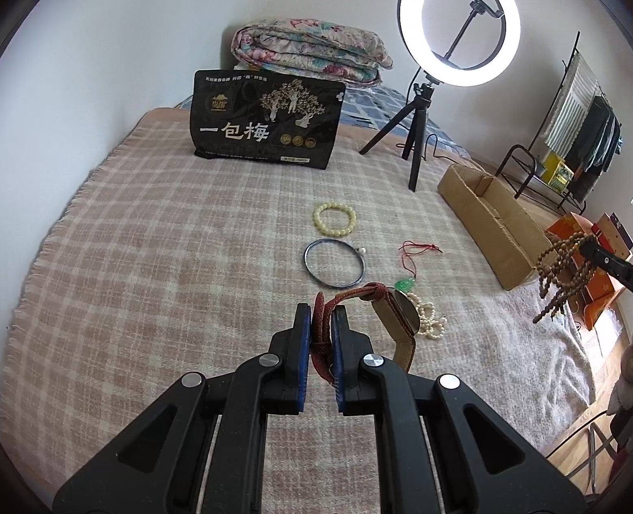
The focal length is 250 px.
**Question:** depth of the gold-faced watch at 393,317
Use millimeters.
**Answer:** About 120 millimeters

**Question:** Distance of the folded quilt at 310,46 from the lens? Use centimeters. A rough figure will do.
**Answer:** About 81 centimeters

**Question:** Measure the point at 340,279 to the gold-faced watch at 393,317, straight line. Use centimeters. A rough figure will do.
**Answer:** About 15 centimeters

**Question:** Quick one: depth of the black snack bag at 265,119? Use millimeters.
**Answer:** About 338 millimeters

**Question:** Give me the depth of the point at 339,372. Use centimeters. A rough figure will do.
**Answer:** About 7 centimeters

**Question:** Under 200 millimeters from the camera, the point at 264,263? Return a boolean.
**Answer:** False

